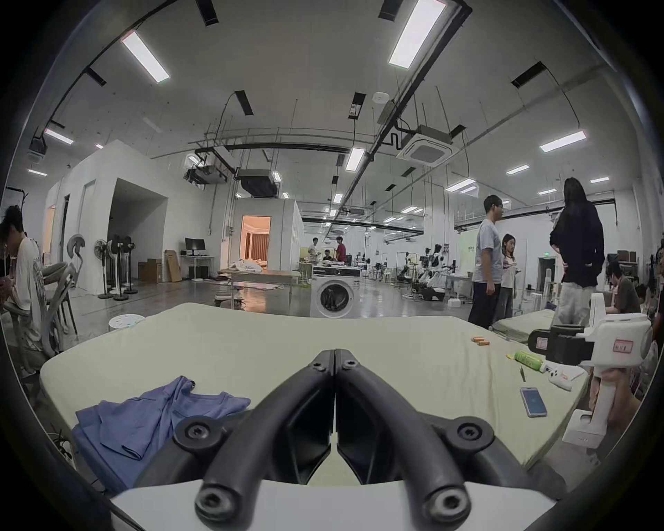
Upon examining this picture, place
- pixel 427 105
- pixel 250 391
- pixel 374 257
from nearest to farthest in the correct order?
pixel 250 391, pixel 427 105, pixel 374 257

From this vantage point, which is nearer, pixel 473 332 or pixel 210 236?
pixel 473 332

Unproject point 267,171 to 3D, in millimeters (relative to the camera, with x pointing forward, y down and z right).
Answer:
(5481, -2953, -2032)

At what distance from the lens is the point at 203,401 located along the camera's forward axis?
1.132 feet

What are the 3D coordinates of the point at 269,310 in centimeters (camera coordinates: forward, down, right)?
(324.1, 77.2, -109.1)

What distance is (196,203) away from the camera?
5.321 m

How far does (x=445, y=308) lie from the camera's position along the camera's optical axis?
402.4cm

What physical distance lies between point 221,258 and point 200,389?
22.085 ft

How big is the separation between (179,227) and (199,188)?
1896 millimetres

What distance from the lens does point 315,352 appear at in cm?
74.0

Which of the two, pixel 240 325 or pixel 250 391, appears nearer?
pixel 250 391

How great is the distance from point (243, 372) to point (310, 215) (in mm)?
8784

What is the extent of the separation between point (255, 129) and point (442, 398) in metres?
7.802

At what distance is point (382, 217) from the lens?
8.932m

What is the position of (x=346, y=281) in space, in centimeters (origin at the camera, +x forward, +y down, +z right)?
(235.2, 19.4, 16.8)

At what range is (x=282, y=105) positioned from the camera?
437.6 centimetres

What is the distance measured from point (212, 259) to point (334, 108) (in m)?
6.285

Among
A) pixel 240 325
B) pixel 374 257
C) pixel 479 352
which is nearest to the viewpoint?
pixel 479 352

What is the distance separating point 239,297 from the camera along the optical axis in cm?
321.2

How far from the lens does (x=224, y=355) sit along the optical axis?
599 mm

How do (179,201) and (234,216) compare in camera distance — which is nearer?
(179,201)

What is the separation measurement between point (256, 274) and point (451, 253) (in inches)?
287.02

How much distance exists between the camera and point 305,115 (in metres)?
4.870
